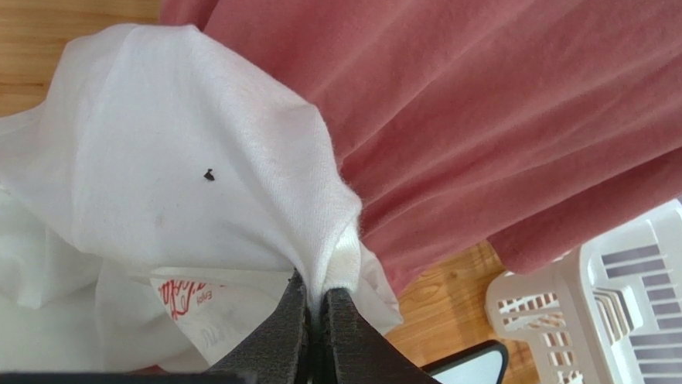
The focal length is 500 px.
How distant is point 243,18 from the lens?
0.866 feet

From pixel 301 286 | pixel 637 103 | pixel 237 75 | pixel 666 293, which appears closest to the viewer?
pixel 301 286

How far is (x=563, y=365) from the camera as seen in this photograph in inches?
20.07

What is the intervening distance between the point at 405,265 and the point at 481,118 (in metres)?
0.196

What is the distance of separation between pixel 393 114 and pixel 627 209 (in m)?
0.190

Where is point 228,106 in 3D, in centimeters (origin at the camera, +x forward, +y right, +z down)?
(15.5, -3.5, -2.6)

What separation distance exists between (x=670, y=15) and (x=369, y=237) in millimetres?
287

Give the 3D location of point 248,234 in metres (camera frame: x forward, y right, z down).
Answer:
(0.151, -0.028, 0.013)

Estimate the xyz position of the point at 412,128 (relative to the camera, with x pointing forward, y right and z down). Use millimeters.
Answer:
(364, 50, -45)

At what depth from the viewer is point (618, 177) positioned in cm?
35.8

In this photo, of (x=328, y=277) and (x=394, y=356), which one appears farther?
(x=328, y=277)

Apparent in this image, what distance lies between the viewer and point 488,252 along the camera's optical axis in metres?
0.633

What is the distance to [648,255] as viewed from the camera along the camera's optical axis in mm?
700

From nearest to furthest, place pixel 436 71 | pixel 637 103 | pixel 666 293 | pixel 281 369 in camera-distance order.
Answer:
pixel 281 369, pixel 436 71, pixel 637 103, pixel 666 293

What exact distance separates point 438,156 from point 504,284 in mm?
271

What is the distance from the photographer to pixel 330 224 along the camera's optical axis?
0.131 metres

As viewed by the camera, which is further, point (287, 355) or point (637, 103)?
point (637, 103)

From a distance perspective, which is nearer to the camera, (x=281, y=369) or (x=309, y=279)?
(x=281, y=369)

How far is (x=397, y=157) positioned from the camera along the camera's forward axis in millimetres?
386

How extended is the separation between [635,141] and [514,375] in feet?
1.182

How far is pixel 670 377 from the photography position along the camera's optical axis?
0.692 metres

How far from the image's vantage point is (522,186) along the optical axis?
14.96 inches

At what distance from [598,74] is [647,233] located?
506 mm
